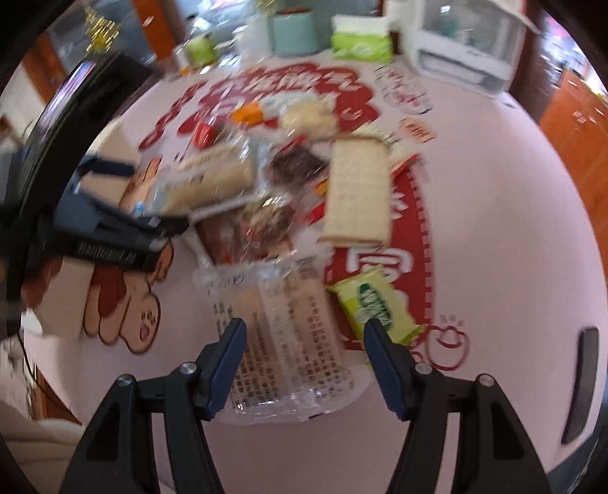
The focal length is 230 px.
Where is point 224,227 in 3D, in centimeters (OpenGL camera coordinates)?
(-6.9, 2.9, -18.9)

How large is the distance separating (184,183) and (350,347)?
206 mm

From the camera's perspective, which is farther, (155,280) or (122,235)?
(155,280)

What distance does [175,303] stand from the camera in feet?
0.612

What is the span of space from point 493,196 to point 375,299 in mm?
208

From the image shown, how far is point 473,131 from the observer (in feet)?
0.816

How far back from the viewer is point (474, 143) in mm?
238

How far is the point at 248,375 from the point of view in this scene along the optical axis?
0.391 ft

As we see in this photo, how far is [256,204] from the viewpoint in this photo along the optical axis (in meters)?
0.179

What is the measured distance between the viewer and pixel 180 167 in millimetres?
224

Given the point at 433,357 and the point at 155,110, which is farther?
the point at 155,110

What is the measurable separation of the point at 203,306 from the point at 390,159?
22.6 centimetres

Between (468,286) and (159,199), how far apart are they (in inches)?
12.11

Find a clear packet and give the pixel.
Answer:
[281, 342]

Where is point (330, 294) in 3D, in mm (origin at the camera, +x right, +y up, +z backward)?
(19, -26, -178)

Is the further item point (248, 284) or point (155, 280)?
point (155, 280)

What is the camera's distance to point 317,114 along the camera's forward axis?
22.3cm

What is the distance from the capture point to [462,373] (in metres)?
0.141
